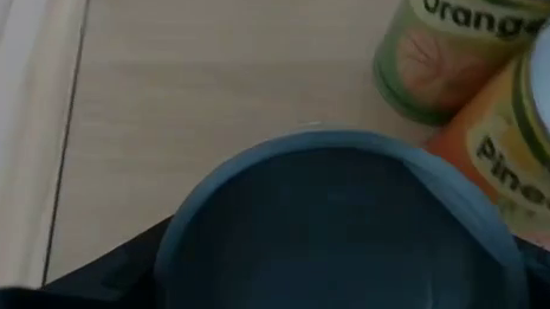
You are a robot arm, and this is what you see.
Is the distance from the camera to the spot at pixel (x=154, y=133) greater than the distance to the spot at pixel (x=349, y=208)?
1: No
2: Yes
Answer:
2: Yes
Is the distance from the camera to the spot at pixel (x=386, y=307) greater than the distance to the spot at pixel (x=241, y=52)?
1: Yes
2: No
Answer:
2: No
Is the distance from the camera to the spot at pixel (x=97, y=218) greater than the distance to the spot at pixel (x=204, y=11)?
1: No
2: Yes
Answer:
1: No
